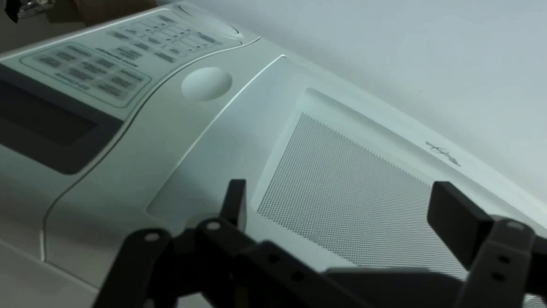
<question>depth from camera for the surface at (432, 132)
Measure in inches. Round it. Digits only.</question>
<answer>15</answer>
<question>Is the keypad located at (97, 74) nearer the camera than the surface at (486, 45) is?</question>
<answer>yes</answer>
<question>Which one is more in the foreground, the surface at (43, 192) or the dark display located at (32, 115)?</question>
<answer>surface at (43, 192)</answer>
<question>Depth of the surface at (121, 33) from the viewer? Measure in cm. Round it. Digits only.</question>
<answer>26</answer>
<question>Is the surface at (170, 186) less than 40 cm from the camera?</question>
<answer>yes</answer>
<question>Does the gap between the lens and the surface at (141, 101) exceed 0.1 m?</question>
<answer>yes</answer>
